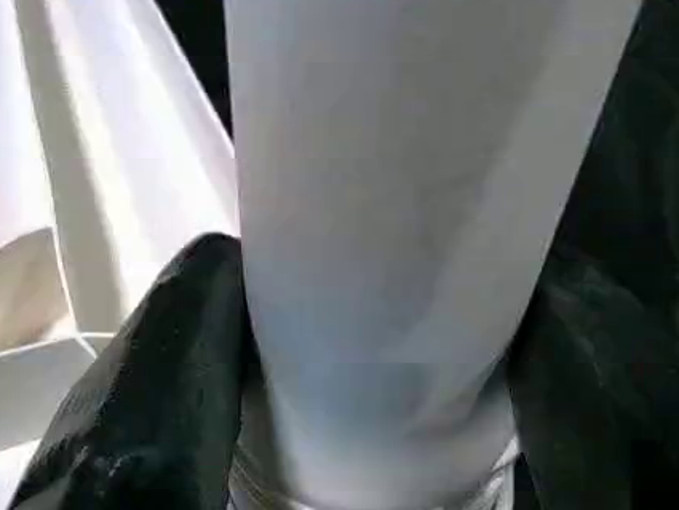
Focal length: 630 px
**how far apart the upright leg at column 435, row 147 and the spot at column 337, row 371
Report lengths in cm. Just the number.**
3.1

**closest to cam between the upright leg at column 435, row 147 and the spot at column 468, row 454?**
upright leg at column 435, row 147

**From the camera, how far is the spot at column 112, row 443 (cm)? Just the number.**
5.4

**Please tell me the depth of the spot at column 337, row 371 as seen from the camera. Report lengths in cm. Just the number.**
7.4

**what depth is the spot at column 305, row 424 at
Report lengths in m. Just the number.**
0.082

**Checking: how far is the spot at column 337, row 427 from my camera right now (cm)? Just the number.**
8.0

